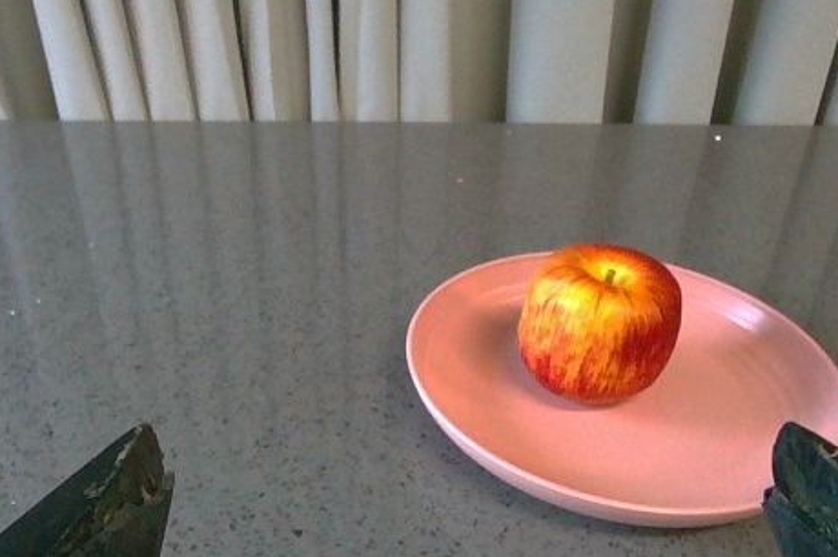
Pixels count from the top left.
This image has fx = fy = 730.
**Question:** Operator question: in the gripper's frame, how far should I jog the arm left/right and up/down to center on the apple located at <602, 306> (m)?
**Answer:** 0.080 m right, then 0.091 m down

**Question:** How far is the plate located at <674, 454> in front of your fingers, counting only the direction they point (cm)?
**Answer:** 15.5 cm

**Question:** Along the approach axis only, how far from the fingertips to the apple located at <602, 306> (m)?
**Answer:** 0.179 m

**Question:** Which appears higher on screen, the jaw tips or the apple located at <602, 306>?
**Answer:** The apple located at <602, 306>

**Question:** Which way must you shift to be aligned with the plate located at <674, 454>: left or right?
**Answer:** Right

